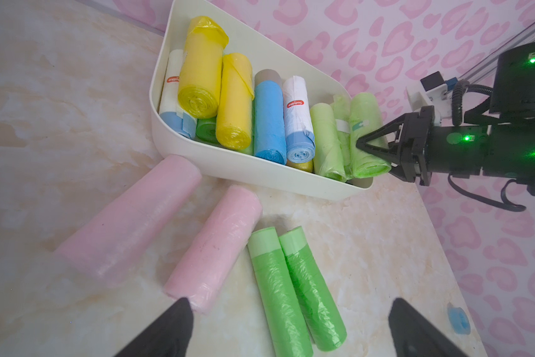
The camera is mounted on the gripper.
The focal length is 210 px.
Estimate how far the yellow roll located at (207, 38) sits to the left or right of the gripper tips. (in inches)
Left by 4.3 inches

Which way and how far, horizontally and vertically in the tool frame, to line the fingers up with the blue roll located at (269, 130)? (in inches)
Left by 1.1 inches, up by 1.0 inches

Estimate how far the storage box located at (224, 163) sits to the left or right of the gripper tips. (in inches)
Left by 3.1 inches

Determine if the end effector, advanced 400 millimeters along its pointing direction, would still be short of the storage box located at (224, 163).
Nope

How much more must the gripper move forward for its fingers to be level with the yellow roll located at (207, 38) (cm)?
27.3 centimeters

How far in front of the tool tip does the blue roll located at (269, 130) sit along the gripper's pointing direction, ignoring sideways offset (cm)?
22.2 centimeters

